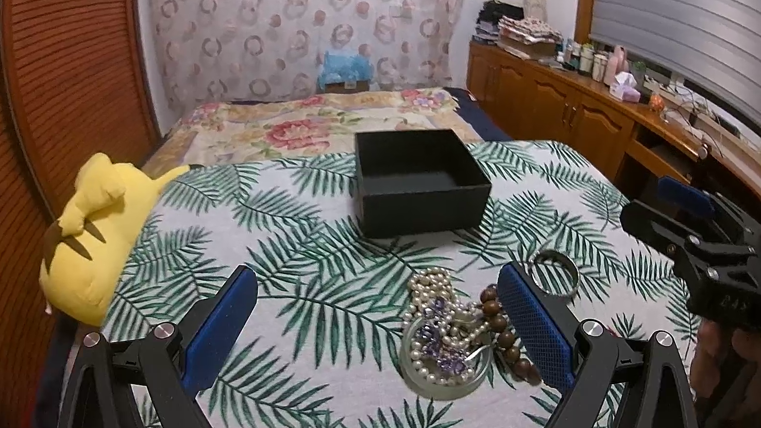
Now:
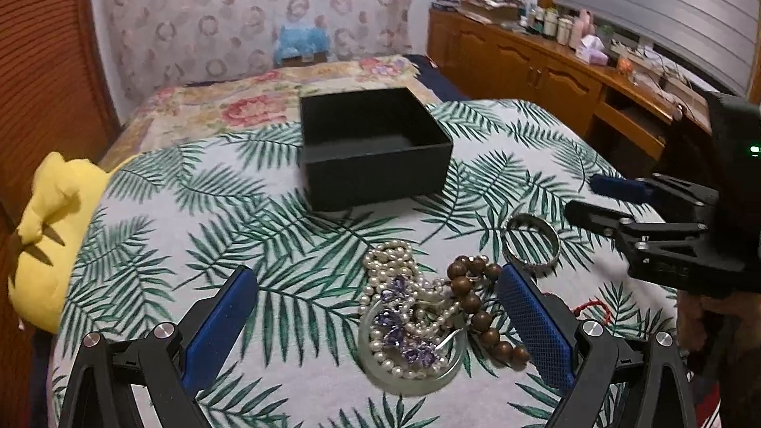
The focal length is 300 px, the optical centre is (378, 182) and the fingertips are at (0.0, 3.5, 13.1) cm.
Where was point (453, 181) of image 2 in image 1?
[489, 218]
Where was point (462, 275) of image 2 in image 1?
[492, 299]
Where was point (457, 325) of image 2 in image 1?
[485, 342]
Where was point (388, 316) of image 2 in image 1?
[428, 330]
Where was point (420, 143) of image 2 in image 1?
[463, 183]
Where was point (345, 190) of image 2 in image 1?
[394, 221]
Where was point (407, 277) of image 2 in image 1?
[446, 299]
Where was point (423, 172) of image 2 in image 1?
[464, 209]
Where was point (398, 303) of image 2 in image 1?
[438, 320]
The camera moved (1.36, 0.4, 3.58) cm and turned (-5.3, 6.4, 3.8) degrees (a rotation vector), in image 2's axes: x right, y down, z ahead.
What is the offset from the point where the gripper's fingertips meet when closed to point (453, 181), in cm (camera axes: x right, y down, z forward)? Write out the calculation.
In image 1: (489, 218)
Lens distortion: small
Without the rotation = (489, 218) rotated by (5.3, -6.4, -3.8) degrees = (453, 183)
Parallax in y = 183 - 181 = 2 px, too small to triangulate
Depth ≈ 30.2 cm
Right of the camera ≈ 7.8 cm
Down from the camera ≈ -0.1 cm
From the fingertips = (right, down, depth) - fingertips = (7.8, -0.1, 30.2) - (0.0, 3.5, 13.1) = (7.8, -3.6, 17.1) cm
Between the fingers? no
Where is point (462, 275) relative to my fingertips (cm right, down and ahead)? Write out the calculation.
In image 1: (492, 299)
Lens distortion: too large to triangulate
Depth ≈ 19.0 cm
Right of the camera ≈ 5.7 cm
Down from the camera ≈ 6.3 cm
From the fingertips = (right, down, depth) - fingertips = (5.7, 6.3, 19.0) - (0.0, 3.5, 13.1) = (5.7, 2.8, 5.9) cm
Between the fingers? no
